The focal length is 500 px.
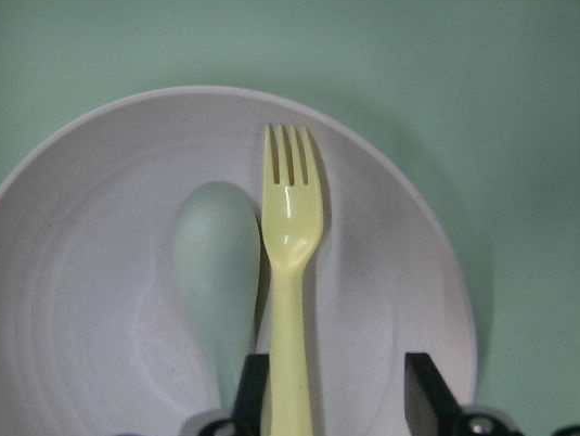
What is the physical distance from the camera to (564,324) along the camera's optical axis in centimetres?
20.5

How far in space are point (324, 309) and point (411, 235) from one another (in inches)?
1.92

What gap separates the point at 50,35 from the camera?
0.699ft

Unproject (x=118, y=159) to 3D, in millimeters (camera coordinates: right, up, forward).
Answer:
(-69, 23, 203)

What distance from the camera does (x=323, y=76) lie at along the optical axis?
0.205m

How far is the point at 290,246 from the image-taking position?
200 mm

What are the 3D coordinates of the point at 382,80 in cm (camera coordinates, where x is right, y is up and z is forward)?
(3.8, 5.6, 20.3)

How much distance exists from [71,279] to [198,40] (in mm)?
114

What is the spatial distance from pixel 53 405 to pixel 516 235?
0.205m

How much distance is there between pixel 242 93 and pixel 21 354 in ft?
0.464

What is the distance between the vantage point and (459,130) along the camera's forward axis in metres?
0.202

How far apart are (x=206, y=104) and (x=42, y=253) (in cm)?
9.4

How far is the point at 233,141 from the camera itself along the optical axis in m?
0.202

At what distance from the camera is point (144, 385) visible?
219mm

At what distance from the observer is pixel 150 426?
22.0 centimetres

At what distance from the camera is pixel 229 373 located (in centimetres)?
20.5

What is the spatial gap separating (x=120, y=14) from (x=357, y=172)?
0.120m

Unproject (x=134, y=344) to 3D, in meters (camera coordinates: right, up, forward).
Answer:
(-0.066, -0.054, 0.218)
